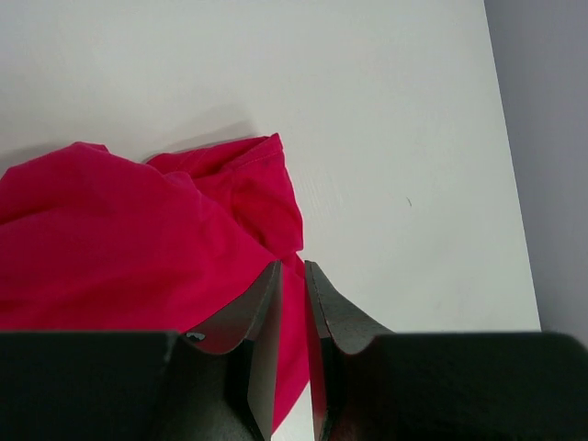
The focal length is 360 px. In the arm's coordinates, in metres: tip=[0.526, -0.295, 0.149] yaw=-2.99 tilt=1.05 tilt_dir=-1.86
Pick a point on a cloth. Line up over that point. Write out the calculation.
Cloth: at (115, 243)
Spot straight below the gripper: (190, 258)
Error right in the picture ≈ -0.043 m
Error up in the picture ≈ 0.011 m
Picture right, in the arm's axes = (cos(yaw), sin(yaw)) = (cos(-2.99), sin(-2.99)) = (-0.989, -0.151)
Picture up, in the arm's axes = (-sin(yaw), cos(yaw)) = (0.151, -0.989)
Move = error right × picture right + error up × picture up = -0.043 × (-0.989, -0.151) + 0.011 × (0.151, -0.989) = (0.044, -0.004) m
Goal = tip + move = (0.526, -0.295) + (0.044, -0.004) = (0.570, -0.299) m
Length of the move = √(0.044² + (-0.004)²) = 0.044 m
Lined up before the move (within 0.02 m)? 0.044 ≥ 0.02, so no
